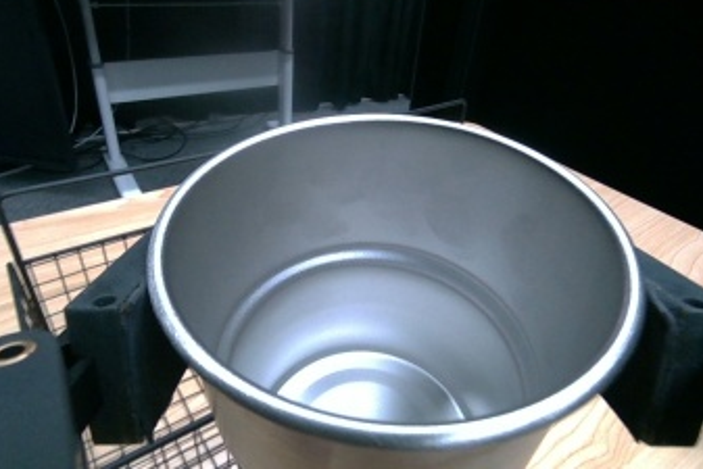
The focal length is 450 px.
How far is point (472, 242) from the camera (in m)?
0.101
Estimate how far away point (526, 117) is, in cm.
128.4
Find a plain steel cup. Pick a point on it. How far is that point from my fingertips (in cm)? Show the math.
Where the fingertips would meet: pixel (368, 249), depth ≈ 11.4 cm
Plain steel cup: pixel (395, 276), depth ≈ 11.7 cm
Ahead = object depth - fingertip depth = 11.7 - 11.4 = 0.3 cm
Right of the fingertips ≈ 0.7 cm
Down from the fingertips ≈ 0.7 cm
Straight-line distance = √(ahead² + right² + down²) = √(0.3² + 0.7² + 0.7²) = 1.0 cm
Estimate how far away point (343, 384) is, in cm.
11.8
